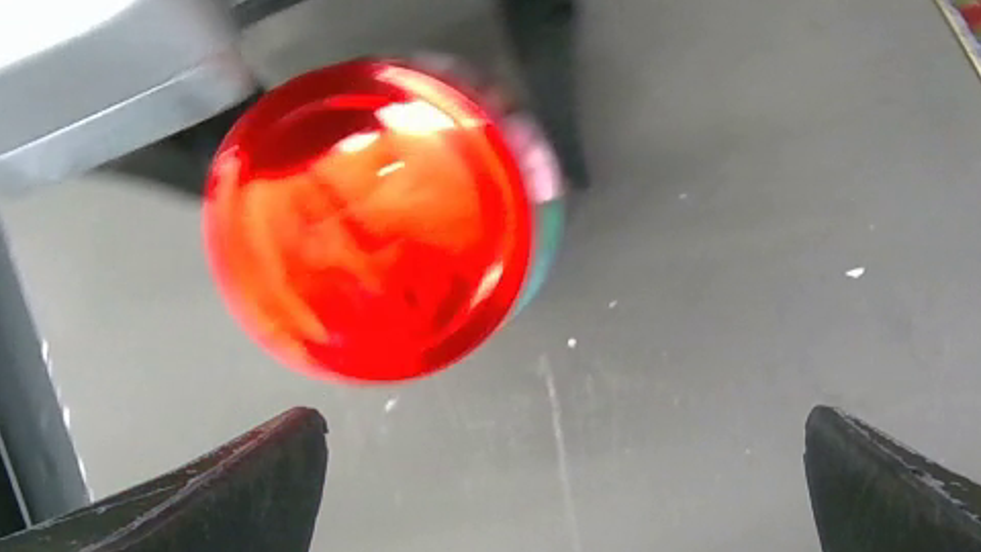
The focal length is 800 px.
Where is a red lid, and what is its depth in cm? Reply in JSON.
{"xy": [368, 221], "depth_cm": 15.1}
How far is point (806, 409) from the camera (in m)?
0.30
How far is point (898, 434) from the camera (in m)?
0.30
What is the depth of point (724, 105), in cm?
27.7
